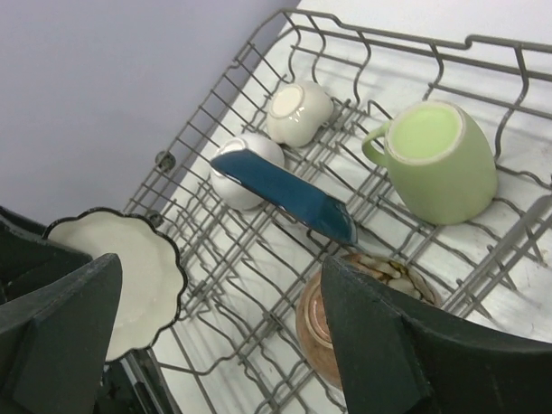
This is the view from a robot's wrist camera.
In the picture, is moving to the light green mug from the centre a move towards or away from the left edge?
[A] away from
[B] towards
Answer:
A
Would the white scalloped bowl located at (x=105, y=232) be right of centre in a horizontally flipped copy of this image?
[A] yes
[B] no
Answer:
A
